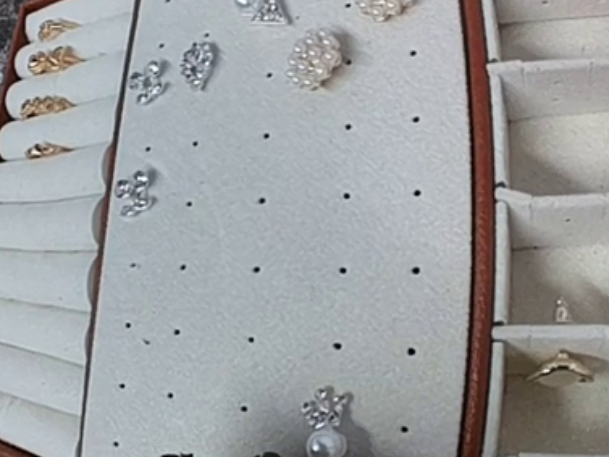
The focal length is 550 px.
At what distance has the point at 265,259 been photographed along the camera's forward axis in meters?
0.113

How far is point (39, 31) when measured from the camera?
0.162m

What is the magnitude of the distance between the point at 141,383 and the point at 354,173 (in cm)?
6.7

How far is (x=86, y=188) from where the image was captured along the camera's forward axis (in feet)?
0.460

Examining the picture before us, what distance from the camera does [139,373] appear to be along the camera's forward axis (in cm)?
12.0

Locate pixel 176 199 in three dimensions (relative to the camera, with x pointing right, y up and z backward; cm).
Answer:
(-2.9, 0.7, -12.5)

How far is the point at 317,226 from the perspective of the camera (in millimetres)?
110

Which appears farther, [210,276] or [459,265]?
[210,276]

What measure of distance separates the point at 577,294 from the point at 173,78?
0.105 m

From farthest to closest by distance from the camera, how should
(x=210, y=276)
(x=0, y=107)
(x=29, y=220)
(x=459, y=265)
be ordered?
(x=0, y=107) → (x=29, y=220) → (x=210, y=276) → (x=459, y=265)

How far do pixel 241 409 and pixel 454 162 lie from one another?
64mm

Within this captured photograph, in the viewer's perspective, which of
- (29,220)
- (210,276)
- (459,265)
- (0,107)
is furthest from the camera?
(0,107)

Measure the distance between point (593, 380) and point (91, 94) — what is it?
14.5 cm

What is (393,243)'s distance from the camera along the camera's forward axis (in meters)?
0.103

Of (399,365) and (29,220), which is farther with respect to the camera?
(29,220)

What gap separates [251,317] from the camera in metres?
0.112

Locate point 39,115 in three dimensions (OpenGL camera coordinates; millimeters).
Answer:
(-82, 35, -156)

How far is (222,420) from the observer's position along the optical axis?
109mm

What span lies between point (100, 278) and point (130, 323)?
1.5 cm

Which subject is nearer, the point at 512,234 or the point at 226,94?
the point at 512,234

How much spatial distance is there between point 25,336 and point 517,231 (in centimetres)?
13.0

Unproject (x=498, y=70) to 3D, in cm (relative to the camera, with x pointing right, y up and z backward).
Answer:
(3.8, 2.9, -9.9)

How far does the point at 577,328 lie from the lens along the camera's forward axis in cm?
8.7
